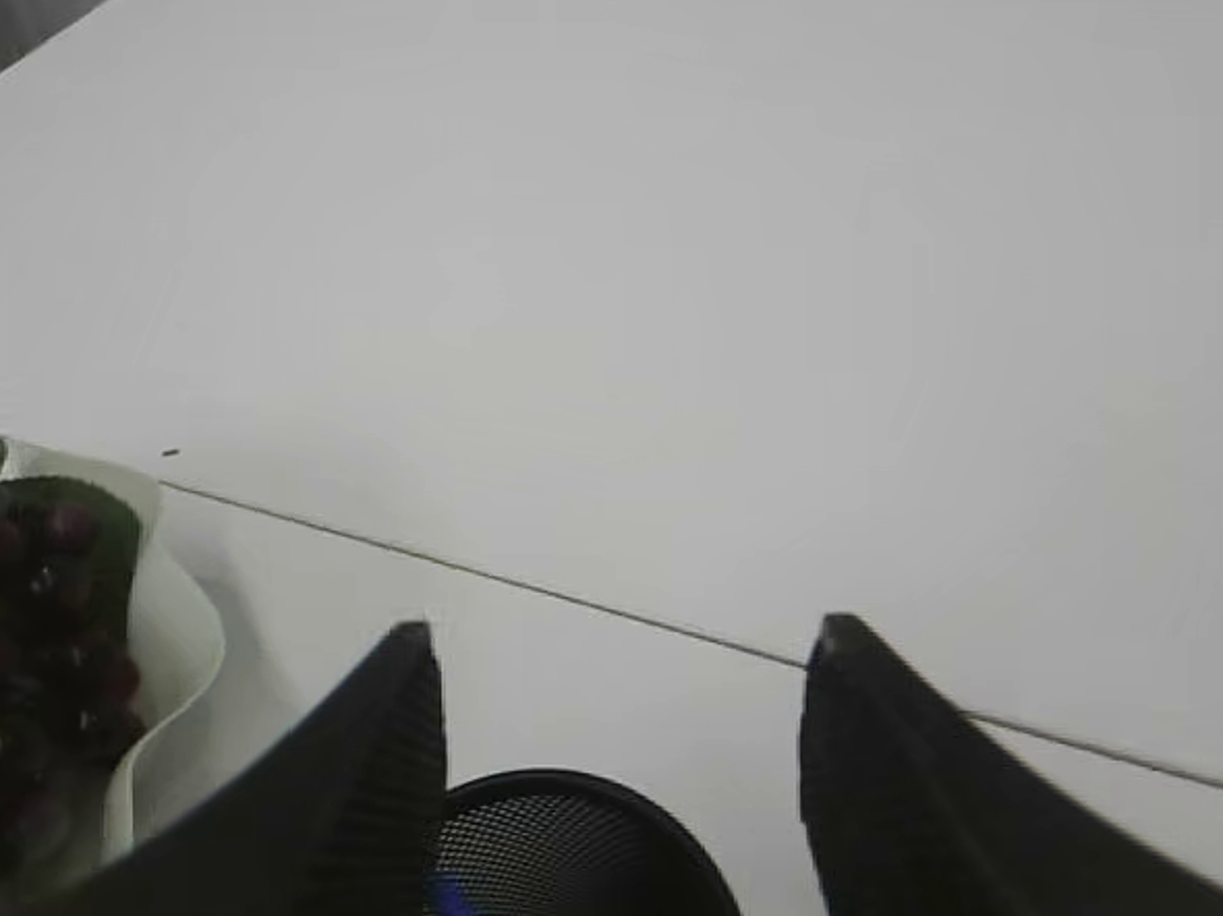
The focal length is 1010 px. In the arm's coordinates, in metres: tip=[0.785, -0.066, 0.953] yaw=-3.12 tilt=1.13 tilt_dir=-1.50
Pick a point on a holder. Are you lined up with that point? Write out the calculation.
Holder: pixel (581, 875)
Going straight down, the gripper lands at: (660, 884)
Gap right in the image ≈ -0.017 m
Gap up in the image ≈ 0.005 m
Image right, in the arm's axes = (cos(yaw), sin(yaw)) = (cos(-3.12), sin(-3.12)) = (-1.000, -0.022)
Image up, in the arm's axes = (-sin(yaw), cos(yaw)) = (0.022, -1.000)
Move = gap right * image right + gap up * image up = -0.017 * (-1.000, -0.022) + 0.005 * (0.022, -1.000) = (0.017, -0.005) m
Goal = tip + move = (0.785, -0.066) + (0.017, -0.005) = (0.802, -0.071) m
Distance to move = sqrt(0.017^2 + (-0.005)^2) = 0.018 m
Lined up (within 0.02 m)? 0.018 < 0.02, so yes
